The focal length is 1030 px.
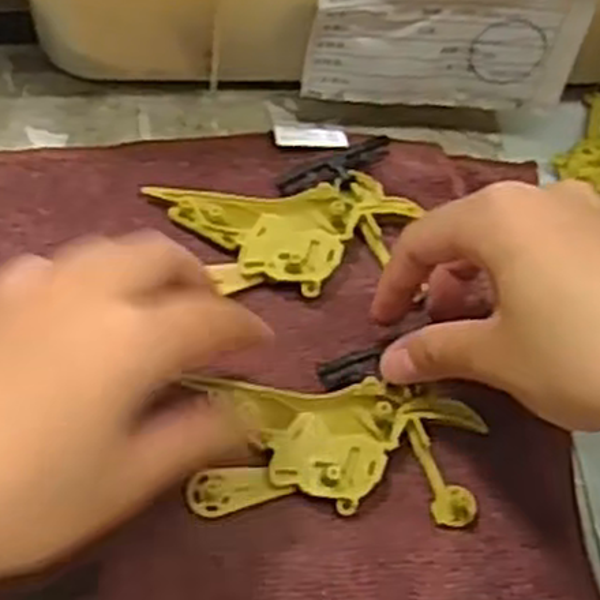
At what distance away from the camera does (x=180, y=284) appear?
31.2cm

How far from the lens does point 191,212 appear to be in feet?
1.283

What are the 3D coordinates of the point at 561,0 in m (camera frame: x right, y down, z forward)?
(0.096, -0.110, 0.386)

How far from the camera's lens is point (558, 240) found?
0.289m

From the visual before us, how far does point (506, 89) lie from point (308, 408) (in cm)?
15.7

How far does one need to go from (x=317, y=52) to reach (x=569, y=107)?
12.1cm

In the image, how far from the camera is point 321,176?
404 millimetres

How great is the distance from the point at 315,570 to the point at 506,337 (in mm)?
103

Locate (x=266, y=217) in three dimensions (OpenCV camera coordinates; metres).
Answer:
(-0.013, -0.031, 0.393)

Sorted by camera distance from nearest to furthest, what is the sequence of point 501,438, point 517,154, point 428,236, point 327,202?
point 428,236
point 501,438
point 327,202
point 517,154

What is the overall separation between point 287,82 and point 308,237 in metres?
0.070

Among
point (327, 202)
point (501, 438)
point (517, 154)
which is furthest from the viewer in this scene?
point (517, 154)

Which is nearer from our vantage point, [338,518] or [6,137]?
[338,518]

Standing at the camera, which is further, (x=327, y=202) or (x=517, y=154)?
(x=517, y=154)

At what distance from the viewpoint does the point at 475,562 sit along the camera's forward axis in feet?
1.137

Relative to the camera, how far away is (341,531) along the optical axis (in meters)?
0.346

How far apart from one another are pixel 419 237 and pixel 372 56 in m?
0.104

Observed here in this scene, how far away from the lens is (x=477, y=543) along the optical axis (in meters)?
0.351

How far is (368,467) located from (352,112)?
16.0cm

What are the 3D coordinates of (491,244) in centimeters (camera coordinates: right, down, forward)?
(5.5, -1.6, 30.2)

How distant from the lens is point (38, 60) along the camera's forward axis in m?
0.431

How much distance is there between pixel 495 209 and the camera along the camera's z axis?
0.304 meters
